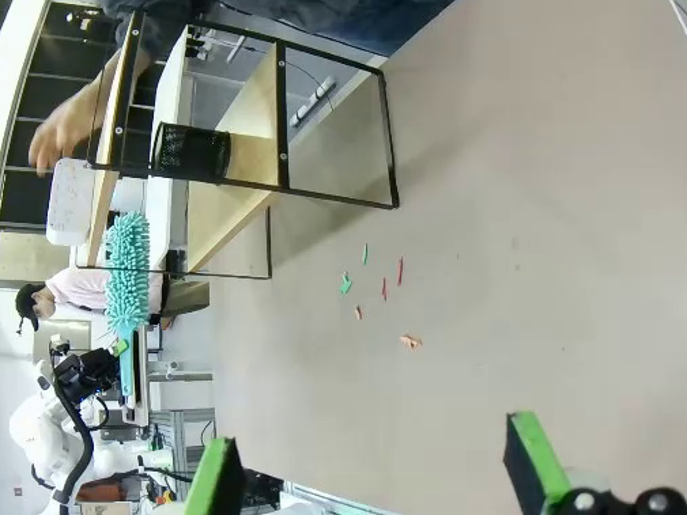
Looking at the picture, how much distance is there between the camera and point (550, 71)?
0.414 meters

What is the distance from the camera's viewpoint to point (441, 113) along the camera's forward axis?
547 mm

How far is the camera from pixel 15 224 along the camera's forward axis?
5073 millimetres

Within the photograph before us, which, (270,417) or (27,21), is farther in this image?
(27,21)

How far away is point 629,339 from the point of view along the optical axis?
334 millimetres

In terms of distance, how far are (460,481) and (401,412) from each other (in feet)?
0.393

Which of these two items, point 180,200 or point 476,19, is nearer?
point 476,19

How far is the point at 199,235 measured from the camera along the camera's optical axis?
78.9 cm

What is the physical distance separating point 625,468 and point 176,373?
2608mm

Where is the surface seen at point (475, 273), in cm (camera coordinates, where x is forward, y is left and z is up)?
(48.5, -13.4, -1.6)

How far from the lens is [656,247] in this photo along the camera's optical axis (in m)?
0.321

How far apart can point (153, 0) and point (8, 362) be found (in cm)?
586.1

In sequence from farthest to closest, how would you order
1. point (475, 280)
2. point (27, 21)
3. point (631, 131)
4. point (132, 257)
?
point (27, 21), point (132, 257), point (475, 280), point (631, 131)

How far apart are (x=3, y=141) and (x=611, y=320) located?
21.201ft

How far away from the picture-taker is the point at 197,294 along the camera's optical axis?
9.130 feet

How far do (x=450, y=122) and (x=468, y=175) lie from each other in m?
0.072

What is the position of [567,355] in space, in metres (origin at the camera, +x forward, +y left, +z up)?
(0.383, -0.192, -0.082)

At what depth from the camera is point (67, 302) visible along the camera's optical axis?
2369 millimetres

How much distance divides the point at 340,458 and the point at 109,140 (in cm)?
52.5

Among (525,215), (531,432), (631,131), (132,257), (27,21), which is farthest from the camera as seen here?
(27,21)

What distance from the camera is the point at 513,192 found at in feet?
1.478

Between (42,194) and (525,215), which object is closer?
(525,215)

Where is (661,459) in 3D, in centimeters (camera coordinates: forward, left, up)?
(29.3, -24.2, -15.1)
